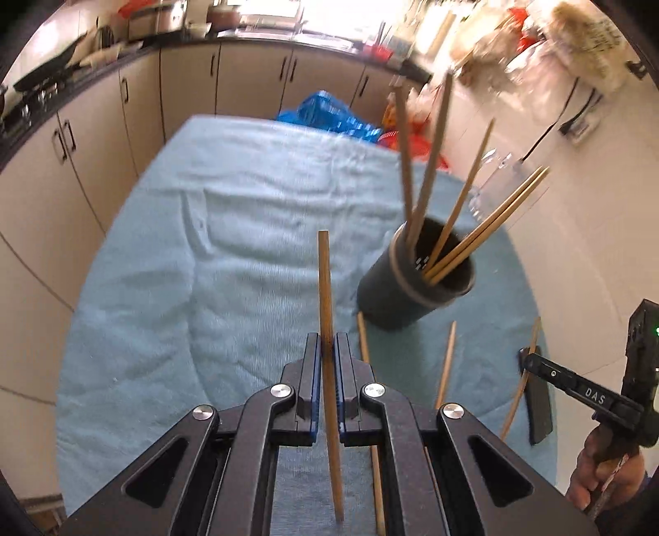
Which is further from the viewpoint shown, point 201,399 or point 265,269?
point 265,269

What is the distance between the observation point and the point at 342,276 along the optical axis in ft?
0.94

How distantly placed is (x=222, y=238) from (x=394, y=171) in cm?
33.8

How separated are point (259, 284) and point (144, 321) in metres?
0.13

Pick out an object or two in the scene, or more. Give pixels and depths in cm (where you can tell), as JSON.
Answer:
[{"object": "holder", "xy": [412, 288], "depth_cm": 19.6}, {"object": "chopsticks", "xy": [325, 288]}, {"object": "fuzzy blue terry cloth", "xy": [247, 247], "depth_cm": 27.0}]

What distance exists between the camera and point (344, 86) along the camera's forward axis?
1.04m

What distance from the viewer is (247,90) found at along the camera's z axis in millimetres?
1023

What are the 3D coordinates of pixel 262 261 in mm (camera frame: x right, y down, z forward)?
(-70, -15, 267)

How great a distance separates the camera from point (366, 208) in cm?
35.7

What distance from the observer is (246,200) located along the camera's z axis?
0.30 m

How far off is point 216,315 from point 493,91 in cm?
104.2

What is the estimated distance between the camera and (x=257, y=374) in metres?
0.21

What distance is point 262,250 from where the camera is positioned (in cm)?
27.3

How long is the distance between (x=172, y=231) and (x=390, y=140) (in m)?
0.80

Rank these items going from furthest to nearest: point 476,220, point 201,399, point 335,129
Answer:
point 335,129 → point 476,220 → point 201,399

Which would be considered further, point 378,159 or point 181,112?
point 181,112

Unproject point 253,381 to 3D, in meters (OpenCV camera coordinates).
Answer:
(-0.065, 0.094, 0.203)

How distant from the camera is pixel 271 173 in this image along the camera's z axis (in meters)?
0.34
